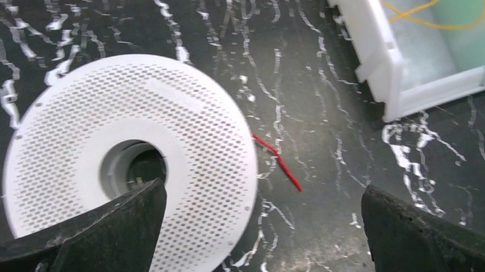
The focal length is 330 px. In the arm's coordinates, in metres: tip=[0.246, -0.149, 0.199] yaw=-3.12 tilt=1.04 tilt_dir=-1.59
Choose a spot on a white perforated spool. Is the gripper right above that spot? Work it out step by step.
White perforated spool: pixel (101, 115)
Where the gripper would land: (254, 193)
Error right in the image ≈ -0.125 m
Error up in the image ≈ 0.064 m
Image right, in the arm's axes = (cos(yaw), sin(yaw)) = (cos(-3.12), sin(-3.12)) = (-1.000, -0.022)
Image up, in the arm's axes = (-sin(yaw), cos(yaw)) = (0.022, -1.000)
Move = error right × image right + error up × image up = -0.125 × (-1.000, -0.022) + 0.064 × (0.022, -1.000) = (0.126, -0.061) m
New position = tip + move = (0.246, -0.149) + (0.126, -0.061) = (0.372, -0.210) m
Distance to move = √(0.126² + (-0.061)²) = 0.140 m
Lined up (within 0.02 m)? 0.140 ≥ 0.02, so no
